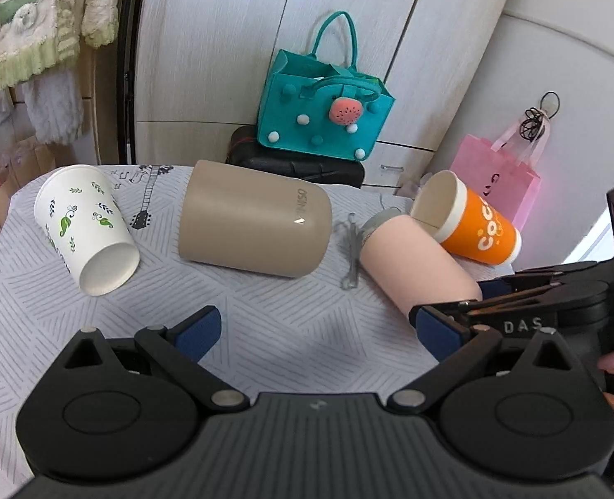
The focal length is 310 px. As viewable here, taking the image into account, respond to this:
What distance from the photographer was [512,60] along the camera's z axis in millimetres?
687

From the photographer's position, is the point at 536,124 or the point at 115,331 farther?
the point at 536,124

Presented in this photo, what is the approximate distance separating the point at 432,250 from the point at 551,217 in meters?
0.67

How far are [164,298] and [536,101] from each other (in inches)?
39.43

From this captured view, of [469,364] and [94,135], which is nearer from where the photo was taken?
[469,364]

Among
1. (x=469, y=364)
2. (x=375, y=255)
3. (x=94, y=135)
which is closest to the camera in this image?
(x=469, y=364)

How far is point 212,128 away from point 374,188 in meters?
0.64

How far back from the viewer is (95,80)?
0.66m

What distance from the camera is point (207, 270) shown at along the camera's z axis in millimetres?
229

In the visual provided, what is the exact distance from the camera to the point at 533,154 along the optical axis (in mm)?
649

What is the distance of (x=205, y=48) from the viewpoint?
605 millimetres

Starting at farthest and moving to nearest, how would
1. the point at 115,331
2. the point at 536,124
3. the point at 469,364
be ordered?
the point at 536,124, the point at 115,331, the point at 469,364

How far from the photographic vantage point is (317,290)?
24.9cm

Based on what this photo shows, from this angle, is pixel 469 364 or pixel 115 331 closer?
pixel 469 364

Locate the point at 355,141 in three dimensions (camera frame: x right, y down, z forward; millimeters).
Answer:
(119, -264, 710)

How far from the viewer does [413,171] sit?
111.5 centimetres

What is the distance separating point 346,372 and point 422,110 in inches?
38.05

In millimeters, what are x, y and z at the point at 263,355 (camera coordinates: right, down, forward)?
(-29, 71, 197)

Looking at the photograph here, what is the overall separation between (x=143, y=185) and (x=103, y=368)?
0.820 ft

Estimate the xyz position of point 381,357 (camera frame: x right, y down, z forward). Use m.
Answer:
(0.056, 0.082, 0.219)

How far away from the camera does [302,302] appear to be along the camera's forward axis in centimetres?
23.6

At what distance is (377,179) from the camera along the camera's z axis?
1106 millimetres

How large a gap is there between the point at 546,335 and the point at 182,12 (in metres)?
0.82
